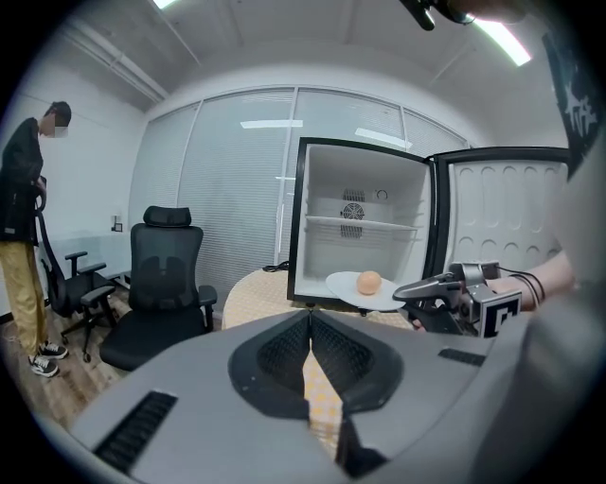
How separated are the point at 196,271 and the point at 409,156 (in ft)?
5.654

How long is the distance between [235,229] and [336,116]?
137.4cm

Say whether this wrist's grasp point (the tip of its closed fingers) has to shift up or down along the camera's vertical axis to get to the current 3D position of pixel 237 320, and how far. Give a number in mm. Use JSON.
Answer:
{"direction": "down", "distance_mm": 140}

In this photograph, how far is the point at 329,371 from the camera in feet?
0.256

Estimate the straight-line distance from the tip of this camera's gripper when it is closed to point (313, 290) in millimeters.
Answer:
304

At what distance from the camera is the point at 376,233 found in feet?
1.845

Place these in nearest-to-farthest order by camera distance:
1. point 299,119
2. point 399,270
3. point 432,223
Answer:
1. point 432,223
2. point 399,270
3. point 299,119

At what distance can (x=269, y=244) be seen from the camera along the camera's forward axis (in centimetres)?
115.8

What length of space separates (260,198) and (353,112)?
3.968 ft

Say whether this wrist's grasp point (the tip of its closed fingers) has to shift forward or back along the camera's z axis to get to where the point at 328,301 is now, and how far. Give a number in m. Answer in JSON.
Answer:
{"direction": "forward", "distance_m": 0.272}

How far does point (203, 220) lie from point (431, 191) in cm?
155.2

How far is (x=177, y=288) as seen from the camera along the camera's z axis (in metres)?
0.714

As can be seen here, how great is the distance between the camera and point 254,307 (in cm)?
37.0

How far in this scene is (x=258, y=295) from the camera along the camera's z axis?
17.44 inches

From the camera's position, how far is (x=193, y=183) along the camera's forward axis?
112.0 centimetres

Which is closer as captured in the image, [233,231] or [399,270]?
[399,270]

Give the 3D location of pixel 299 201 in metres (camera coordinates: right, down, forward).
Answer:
(-0.015, -0.102, 0.363)

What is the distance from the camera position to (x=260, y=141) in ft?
3.554

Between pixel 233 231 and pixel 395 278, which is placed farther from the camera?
pixel 233 231

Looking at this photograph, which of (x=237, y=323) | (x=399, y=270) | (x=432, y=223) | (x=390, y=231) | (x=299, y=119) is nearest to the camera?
(x=237, y=323)

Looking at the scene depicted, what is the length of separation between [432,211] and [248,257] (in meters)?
1.220

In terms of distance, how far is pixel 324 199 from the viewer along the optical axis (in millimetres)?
560

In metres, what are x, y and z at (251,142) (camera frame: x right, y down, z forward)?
(-0.482, -0.886, 1.084)

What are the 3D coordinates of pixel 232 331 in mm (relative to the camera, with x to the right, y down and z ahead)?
(-44, 55, 73)

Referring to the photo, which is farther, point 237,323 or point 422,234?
point 422,234

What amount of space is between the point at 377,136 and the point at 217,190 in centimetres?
153.7

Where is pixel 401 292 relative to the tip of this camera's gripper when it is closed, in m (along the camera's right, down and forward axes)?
(0.150, 0.031, 0.091)
